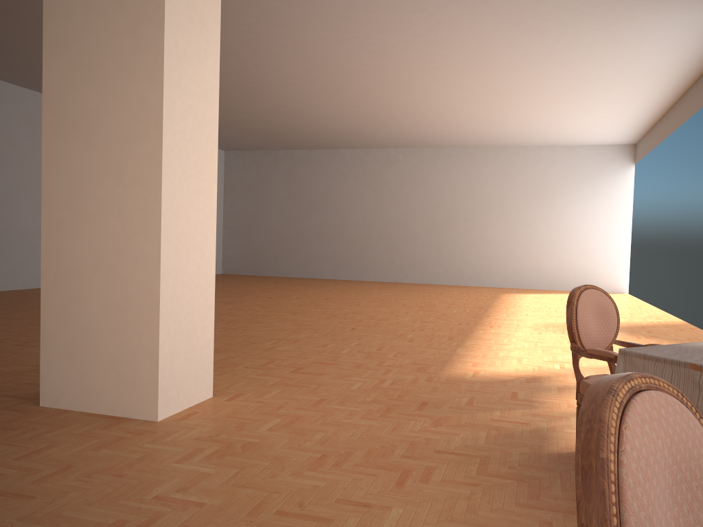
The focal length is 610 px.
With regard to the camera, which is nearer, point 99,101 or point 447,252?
point 99,101

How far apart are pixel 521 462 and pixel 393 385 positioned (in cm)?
176

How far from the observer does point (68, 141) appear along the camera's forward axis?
3836 millimetres

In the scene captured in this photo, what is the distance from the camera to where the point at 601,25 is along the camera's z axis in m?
7.77

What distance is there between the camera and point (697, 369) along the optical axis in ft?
8.14

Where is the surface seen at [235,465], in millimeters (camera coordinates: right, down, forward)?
(-576, 970, 3031)

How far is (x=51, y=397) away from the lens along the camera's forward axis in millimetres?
3943

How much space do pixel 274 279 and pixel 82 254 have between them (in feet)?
45.9

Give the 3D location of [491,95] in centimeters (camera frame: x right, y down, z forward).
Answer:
(264, -331, 1147)

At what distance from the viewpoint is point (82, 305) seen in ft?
12.6

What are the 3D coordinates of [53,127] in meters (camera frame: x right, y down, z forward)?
(-1.89, -0.91, 3.87)

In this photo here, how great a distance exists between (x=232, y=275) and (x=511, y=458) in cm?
1664

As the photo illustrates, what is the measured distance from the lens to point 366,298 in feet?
41.0

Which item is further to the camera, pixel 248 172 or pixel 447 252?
pixel 248 172

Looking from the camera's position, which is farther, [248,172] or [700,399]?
[248,172]

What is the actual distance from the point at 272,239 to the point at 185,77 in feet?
51.2

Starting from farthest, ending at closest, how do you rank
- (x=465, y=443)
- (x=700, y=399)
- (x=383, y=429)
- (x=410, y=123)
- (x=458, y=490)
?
1. (x=410, y=123)
2. (x=383, y=429)
3. (x=465, y=443)
4. (x=458, y=490)
5. (x=700, y=399)

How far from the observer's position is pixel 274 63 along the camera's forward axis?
9.87 metres

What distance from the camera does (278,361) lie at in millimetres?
5670

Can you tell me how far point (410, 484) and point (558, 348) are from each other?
4557mm

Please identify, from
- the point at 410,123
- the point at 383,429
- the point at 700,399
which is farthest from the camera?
the point at 410,123

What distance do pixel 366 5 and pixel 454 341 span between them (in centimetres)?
418

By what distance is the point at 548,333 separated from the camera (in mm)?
8128
